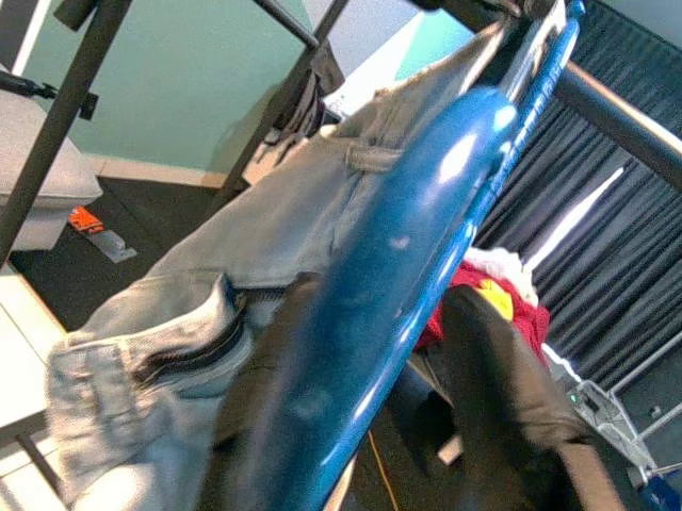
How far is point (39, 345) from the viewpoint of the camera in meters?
0.917

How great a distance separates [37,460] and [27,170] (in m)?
0.576

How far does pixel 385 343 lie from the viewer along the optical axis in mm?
69

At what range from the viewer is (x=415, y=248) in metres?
0.072

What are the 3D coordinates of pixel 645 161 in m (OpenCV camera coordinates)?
(0.165, -0.049, 0.233)

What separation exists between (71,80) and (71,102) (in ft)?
0.075

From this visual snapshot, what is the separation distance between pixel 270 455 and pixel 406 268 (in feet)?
0.124

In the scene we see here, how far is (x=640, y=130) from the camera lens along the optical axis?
0.229m

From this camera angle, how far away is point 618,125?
23.1 centimetres

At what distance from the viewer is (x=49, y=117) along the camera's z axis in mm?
432

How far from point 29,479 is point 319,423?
3.043ft

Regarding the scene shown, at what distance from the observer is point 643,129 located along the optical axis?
229mm

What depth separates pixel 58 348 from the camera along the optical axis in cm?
18.4

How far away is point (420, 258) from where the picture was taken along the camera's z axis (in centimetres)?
6.9

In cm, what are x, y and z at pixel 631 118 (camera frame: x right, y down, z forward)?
(15.5, -7.1, 23.0)

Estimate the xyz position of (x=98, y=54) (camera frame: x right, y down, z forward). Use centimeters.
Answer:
(-23.3, -19.0, 41.4)
